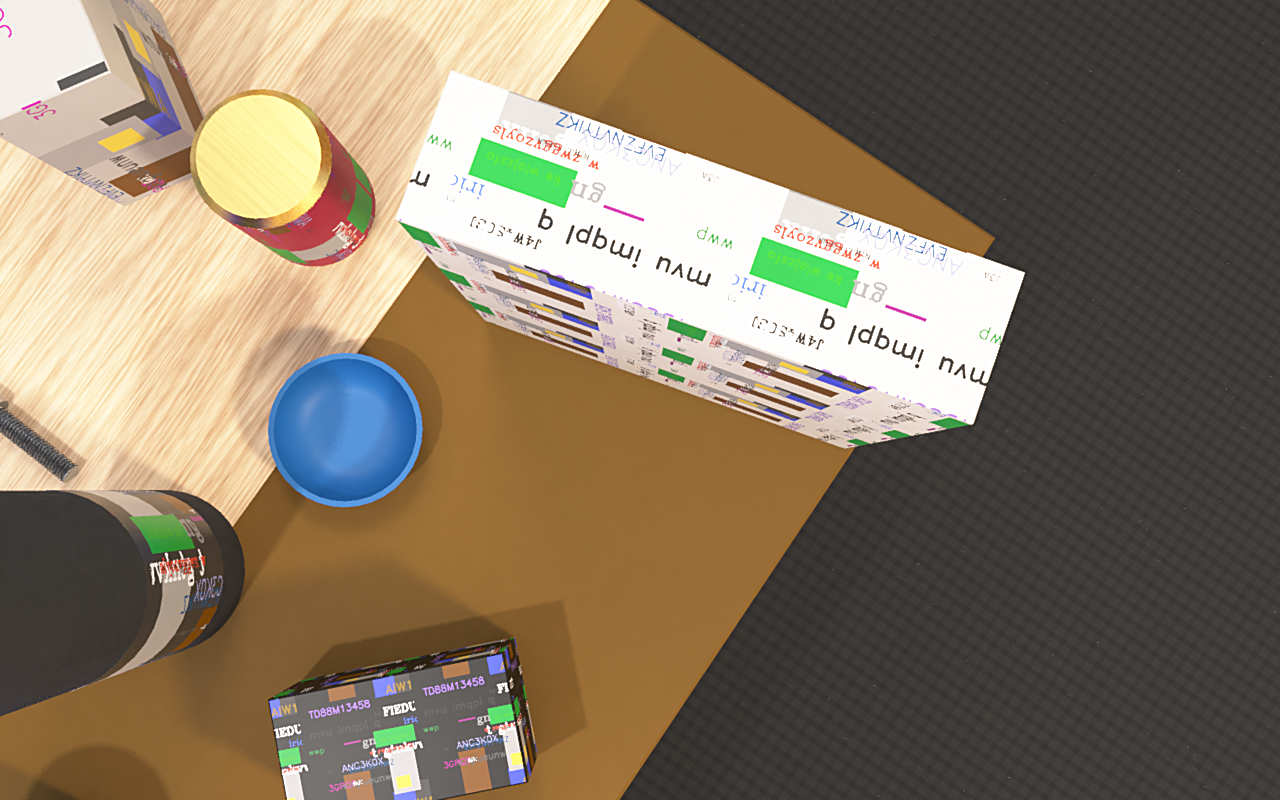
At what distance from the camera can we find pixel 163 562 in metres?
0.638

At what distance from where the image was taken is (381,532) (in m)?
0.769

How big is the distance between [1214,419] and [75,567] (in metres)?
1.192

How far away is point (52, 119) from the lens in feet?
2.067

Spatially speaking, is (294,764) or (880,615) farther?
(880,615)

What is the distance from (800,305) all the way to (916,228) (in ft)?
1.054

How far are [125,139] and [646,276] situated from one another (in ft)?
1.102

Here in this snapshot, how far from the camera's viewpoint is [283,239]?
689 mm

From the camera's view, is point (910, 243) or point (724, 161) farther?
point (724, 161)

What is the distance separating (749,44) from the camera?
1.449 metres

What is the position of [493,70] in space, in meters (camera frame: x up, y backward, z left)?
(0.182, -0.784, 0.081)

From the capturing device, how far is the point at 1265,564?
1.419 meters

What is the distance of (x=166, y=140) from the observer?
71.1cm

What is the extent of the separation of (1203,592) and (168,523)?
1.092 metres

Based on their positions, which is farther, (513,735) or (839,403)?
(513,735)

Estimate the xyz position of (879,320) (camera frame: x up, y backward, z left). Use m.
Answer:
(0.027, -0.481, -0.081)

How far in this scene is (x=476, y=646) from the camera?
756 mm
